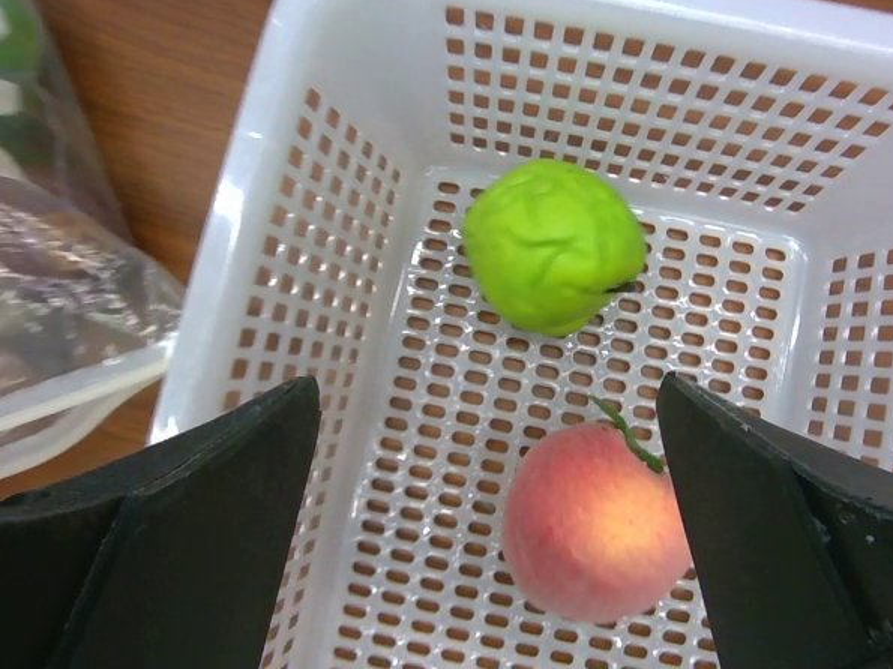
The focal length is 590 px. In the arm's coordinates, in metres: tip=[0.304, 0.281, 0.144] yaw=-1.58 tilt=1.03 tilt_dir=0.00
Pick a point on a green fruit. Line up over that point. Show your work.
Green fruit: at (556, 242)
Going straight down, the gripper lands at: (495, 399)
Offset right in the image ≈ 0.023 m
Offset up in the image ≈ 0.054 m
Image right, in the arm's axes = (cos(yaw), sin(yaw)) = (cos(-1.58), sin(-1.58)) = (-0.009, -1.000)
Image up, in the arm's axes = (-sin(yaw), cos(yaw)) = (1.000, -0.009)
Move = offset right × image right + offset up × image up = 0.023 × (-0.009, -1.000) + 0.054 × (1.000, -0.009) = (0.054, -0.023) m
Goal = tip + move = (0.304, 0.281) + (0.054, -0.023) = (0.358, 0.258) m
Distance to move = √(0.054² + (-0.023)²) = 0.059 m
Lined up already (within 0.02 m)? 0.059 ≥ 0.02, so no
